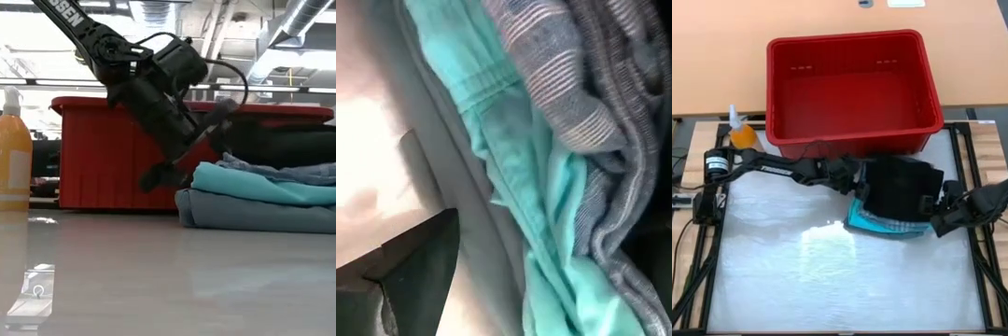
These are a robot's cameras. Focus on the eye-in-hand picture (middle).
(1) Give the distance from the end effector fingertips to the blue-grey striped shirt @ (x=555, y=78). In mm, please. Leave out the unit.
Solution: 53
